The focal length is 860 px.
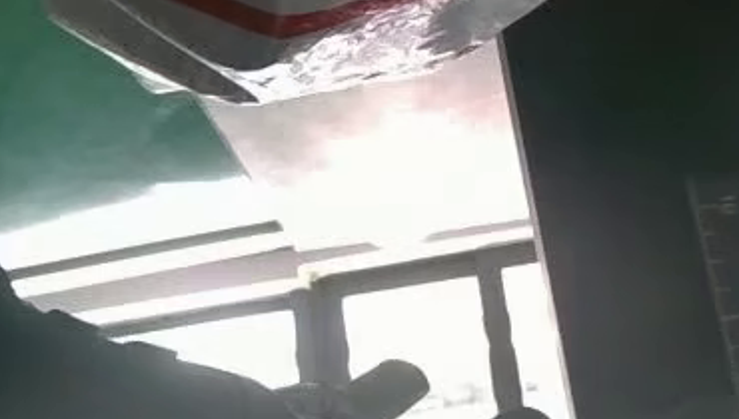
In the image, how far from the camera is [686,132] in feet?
0.912

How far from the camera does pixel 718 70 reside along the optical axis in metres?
0.283

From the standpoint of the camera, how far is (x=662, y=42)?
0.291 meters

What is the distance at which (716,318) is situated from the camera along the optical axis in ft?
0.843

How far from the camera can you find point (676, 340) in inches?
10.13

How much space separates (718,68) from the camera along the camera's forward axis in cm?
28.3

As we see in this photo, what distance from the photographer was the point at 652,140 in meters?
0.280

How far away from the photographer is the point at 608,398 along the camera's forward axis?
25.6 centimetres
